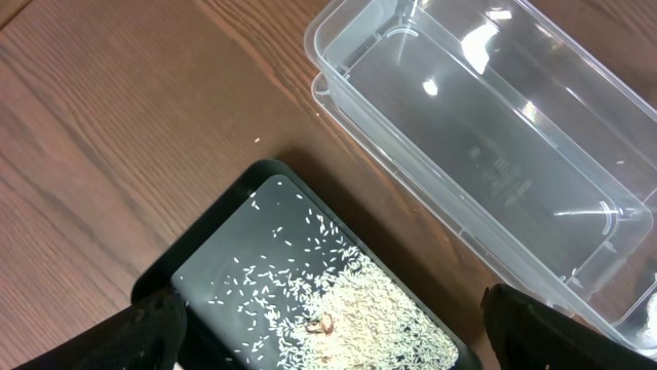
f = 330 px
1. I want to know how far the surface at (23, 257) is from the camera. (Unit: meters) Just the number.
0.339
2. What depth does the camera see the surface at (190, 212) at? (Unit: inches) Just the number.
13.2
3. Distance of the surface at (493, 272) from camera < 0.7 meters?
yes
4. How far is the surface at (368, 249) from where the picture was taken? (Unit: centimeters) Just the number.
31.8
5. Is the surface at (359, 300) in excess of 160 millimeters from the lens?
yes
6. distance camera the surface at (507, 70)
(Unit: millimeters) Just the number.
330
